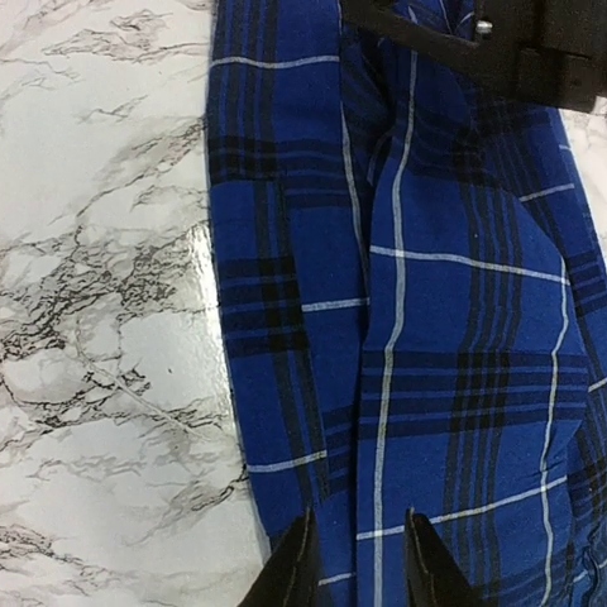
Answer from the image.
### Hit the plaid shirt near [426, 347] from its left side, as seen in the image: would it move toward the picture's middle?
No.

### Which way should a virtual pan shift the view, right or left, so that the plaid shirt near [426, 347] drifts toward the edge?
Left.

